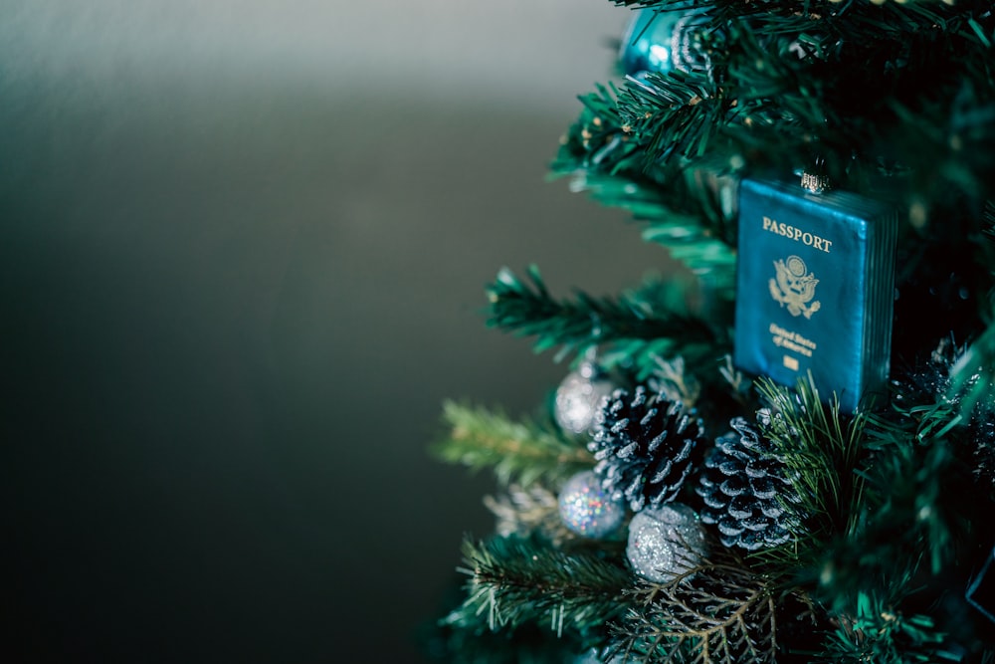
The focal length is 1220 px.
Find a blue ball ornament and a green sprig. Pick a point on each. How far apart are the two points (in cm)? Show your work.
Blue ball ornament: pixel (589, 507), depth: about 51.2 cm
Green sprig: pixel (539, 586), depth: about 47.6 cm
Gap in the image plane: about 3.4 cm
Depth gap = 51.2 - 47.6 = 3.6 cm
Distance = sqrt(gap in the image plane^2 + depth gap^2) = sqrt(3.4^2 + 3.6^2) = 5.0 cm
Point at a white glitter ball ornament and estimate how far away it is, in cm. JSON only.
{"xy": [665, 542], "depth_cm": 47.1}
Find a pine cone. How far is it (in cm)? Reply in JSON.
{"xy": [747, 491], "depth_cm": 46.0}
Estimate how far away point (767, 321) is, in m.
0.500
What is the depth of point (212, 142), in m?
0.616
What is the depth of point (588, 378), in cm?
59.3
